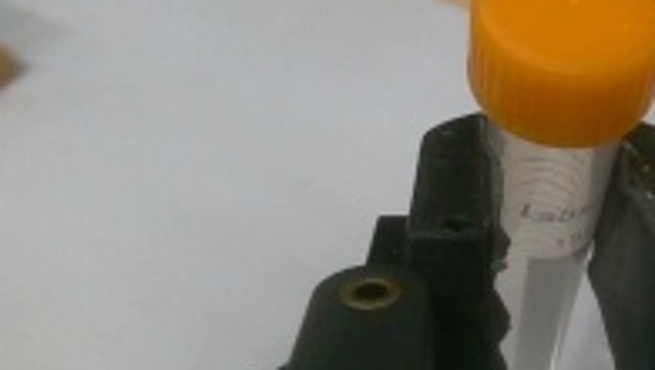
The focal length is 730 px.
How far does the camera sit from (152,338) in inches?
11.31

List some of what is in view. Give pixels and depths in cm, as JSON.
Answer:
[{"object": "orange-capped tube", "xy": [565, 105], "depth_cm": 5.7}]

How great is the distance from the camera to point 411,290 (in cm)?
7.0

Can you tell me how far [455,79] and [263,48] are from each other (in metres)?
0.101

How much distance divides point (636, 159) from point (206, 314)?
22.9cm

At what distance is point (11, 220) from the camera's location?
330mm

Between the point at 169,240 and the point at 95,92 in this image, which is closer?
the point at 169,240

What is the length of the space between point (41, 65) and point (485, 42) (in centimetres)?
37.0

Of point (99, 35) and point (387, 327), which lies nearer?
point (387, 327)

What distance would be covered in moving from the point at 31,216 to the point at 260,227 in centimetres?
9.4

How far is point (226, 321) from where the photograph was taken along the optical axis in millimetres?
288

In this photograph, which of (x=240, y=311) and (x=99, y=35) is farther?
(x=99, y=35)

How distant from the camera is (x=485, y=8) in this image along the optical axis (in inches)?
2.33

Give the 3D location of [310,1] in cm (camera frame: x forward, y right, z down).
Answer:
(41.3, -0.8, -10.3)

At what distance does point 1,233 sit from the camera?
0.326 m

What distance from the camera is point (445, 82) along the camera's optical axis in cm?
36.2

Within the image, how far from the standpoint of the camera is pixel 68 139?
35.8 centimetres

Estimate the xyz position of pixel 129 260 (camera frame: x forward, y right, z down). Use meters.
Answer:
(0.310, -0.075, 0.029)
